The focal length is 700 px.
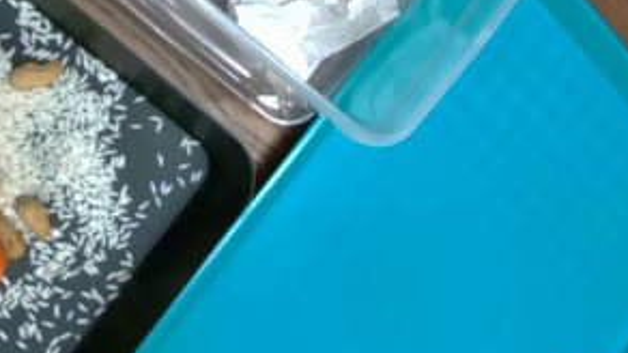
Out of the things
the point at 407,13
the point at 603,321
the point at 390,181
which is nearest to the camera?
the point at 407,13

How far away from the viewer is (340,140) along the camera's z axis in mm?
394

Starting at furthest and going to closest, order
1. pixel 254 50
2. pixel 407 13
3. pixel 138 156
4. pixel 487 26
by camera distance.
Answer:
pixel 407 13, pixel 138 156, pixel 487 26, pixel 254 50

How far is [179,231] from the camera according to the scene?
36.1 cm

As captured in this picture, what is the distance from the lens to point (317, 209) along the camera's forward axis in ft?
1.296

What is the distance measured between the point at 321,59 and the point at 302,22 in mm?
21

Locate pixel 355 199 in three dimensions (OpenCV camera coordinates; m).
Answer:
(0.022, 0.012, 0.404)

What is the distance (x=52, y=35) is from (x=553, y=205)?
0.321m

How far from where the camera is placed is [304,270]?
39.9 centimetres

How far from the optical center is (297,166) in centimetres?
38.0

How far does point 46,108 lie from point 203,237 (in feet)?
0.338

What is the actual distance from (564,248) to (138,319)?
277mm

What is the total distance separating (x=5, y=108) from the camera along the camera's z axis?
31.3cm

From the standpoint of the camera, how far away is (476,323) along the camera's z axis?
457 mm

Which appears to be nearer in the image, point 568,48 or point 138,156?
point 138,156

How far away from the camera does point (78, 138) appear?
1.089 feet

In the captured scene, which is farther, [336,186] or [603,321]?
[603,321]

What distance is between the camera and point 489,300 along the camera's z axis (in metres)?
0.458

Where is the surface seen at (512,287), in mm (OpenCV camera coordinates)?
(122, 68, 464)

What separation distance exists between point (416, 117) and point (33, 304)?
207mm

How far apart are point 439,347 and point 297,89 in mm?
233

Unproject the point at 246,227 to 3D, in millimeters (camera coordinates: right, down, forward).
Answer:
(-37, 27, 373)
